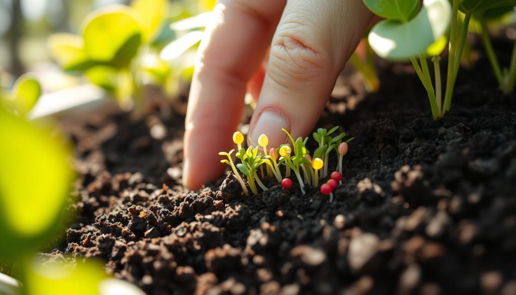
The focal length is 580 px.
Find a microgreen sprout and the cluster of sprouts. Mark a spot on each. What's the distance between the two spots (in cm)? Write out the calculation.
Microgreen sprout: pixel (252, 167), depth ≈ 17.1 cm
Cluster of sprouts: pixel (287, 161), depth ≈ 17.0 cm
Gap across the image ≈ 1.1 cm
Depth gap = 17.1 - 17.0 = 0.1 cm
Total distance = √(gap across the image² + depth gap²) = √(1.1² + 0.1²) = 1.1 cm
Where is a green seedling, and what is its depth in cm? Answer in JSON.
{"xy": [298, 158], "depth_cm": 16.3}
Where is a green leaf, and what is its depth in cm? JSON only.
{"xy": [112, 35], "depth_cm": 26.7}
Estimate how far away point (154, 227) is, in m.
0.170
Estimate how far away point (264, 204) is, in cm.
16.8
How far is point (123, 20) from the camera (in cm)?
26.2
